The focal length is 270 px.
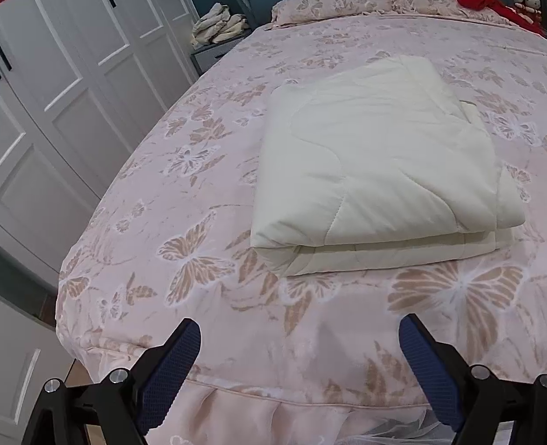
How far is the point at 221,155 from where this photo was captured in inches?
19.03

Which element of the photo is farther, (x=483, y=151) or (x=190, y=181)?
(x=190, y=181)

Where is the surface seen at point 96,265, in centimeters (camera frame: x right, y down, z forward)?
(-31.9, 6.9, 40.3)

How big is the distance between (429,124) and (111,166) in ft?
4.551

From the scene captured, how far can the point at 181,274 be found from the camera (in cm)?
32.5

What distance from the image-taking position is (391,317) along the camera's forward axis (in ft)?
0.722

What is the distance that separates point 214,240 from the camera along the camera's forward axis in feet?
1.141

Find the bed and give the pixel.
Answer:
[131, 238]

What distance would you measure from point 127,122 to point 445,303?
156.0 centimetres

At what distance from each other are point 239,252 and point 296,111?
17.5cm

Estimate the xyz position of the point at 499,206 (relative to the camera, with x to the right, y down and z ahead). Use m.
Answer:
(0.169, -0.016, 0.151)

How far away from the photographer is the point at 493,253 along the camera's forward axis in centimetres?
21.4

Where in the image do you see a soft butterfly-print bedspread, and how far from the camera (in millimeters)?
[166,202], 441 millimeters

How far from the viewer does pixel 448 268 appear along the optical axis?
0.226m

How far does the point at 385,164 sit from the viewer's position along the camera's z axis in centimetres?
18.9

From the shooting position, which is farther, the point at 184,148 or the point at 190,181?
the point at 184,148

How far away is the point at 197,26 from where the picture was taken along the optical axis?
154.0cm

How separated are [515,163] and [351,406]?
39.0 centimetres

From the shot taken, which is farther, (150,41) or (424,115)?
(150,41)
